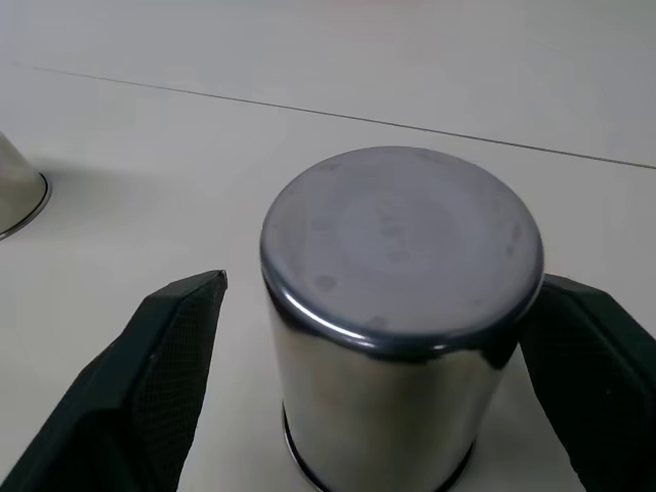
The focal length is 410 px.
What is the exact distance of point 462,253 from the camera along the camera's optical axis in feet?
0.236

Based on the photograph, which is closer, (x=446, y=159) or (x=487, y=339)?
(x=487, y=339)

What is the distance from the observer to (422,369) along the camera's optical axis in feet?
0.211

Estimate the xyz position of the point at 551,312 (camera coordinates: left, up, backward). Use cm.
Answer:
(-4.4, -1.3, -7.7)

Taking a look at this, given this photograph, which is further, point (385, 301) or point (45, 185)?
point (45, 185)

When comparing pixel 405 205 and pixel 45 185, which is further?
pixel 45 185

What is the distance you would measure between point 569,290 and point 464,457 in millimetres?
51

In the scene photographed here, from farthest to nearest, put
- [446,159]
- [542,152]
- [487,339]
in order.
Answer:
[542,152], [446,159], [487,339]

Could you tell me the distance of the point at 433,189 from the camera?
0.083m

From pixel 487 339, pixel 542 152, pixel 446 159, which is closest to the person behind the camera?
pixel 487 339

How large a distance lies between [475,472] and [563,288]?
5.2 centimetres

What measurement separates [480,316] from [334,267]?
0.082ft

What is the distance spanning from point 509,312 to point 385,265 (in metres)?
0.021

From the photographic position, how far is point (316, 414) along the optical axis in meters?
0.084

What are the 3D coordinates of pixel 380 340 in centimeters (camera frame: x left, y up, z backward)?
(-0.9, -1.5, -6.3)

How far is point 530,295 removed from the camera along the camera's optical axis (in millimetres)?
68

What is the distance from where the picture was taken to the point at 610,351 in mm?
63

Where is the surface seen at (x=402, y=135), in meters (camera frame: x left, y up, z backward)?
(-0.044, 0.060, -0.221)

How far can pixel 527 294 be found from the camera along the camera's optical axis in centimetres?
6.8

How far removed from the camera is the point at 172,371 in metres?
0.067

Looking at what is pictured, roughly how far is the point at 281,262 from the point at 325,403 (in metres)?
0.030

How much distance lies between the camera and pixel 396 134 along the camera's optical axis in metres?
0.222
